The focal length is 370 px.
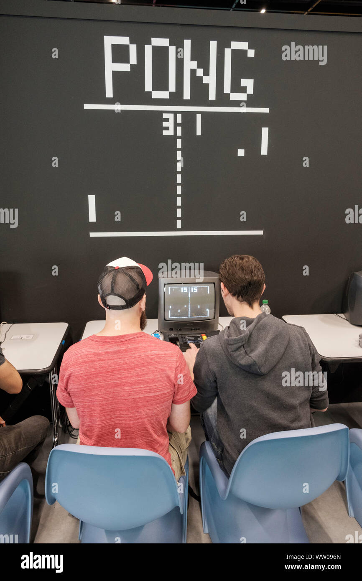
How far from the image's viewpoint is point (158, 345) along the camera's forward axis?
4.12ft

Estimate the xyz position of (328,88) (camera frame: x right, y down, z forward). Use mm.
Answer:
(1028, -1407, 2549)

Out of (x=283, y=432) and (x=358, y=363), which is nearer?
(x=283, y=432)

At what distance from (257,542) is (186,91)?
2.54 metres

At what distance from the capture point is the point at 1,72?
2.29m

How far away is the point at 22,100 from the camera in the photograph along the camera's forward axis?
2.34m

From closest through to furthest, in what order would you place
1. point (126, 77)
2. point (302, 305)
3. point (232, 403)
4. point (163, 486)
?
point (163, 486)
point (232, 403)
point (126, 77)
point (302, 305)

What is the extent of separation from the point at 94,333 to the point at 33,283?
0.63 m

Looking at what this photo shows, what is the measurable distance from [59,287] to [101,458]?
178 cm

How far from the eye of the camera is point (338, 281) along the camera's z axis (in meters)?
2.83

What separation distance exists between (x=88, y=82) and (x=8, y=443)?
2171 millimetres

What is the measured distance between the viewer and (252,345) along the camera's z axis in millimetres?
1312

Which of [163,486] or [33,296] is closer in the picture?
[163,486]

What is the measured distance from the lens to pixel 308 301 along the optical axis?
9.30ft

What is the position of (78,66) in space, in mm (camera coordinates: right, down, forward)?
(-656, -1437, 2346)

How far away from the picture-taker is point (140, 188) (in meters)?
2.54

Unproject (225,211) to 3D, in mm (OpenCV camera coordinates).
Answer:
(324, -569, 2637)

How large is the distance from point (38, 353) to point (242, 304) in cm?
123

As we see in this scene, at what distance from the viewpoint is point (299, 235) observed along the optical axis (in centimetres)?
273

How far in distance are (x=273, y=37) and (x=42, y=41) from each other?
4.93ft

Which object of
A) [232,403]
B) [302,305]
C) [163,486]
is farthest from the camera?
[302,305]

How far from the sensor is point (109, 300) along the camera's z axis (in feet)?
4.30
